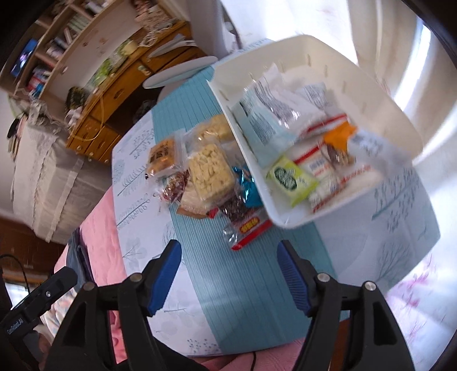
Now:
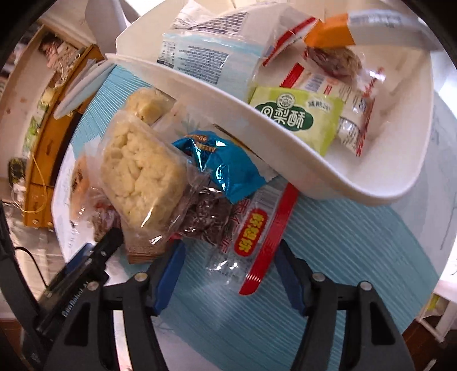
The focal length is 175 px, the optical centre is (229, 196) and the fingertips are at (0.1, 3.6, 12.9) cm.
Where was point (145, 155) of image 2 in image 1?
[219, 168]
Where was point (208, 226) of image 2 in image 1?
[233, 213]
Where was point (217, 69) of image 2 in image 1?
[267, 138]
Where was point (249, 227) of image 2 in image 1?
[249, 222]
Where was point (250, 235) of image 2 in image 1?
[248, 226]
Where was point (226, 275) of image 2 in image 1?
[230, 237]
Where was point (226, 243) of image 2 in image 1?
[237, 224]
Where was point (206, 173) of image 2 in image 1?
[242, 189]
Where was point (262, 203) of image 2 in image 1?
[260, 215]
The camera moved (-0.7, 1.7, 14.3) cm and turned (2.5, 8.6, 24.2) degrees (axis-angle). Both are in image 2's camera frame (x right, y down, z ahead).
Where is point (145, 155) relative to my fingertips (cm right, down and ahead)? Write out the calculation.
In image 1: (219, 168)
Lens distortion: too large to triangulate
Depth by eye ≈ 11.0 cm
Right of the camera ≈ -5.8 cm
Down from the camera ≈ -2.9 cm
Offset = (right, down, depth) - fingertips = (-5.8, -2.9, 11.0) - (0.1, 3.6, 12.9) = (-5.9, -6.5, -1.9) cm
Is that point where the fingertips would close? no
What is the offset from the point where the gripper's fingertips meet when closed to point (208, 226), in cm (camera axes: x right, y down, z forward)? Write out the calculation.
In image 1: (233, 213)
Lens distortion: small
Without the rotation = (233, 213) rotated by (-2.5, -8.6, -24.2) degrees = (216, 223)
Shift in x = 216 - 208 = 8 px, too small to triangulate
Depth by eye ≈ 12.2 cm
Right of the camera = (x - centre x) × depth / focal length = (208 - 229) × 12.2 / 175 = -1.5 cm
Down from the camera = (y - centre y) × depth / focal length = (226 - 196) × 12.2 / 175 = 2.1 cm
Offset = (right, down, depth) - fingertips = (-1.5, 2.1, 12.2) - (0.1, 3.6, 12.9) = (-1.6, -1.5, -0.7) cm
Is that point where the fingertips would close? maybe
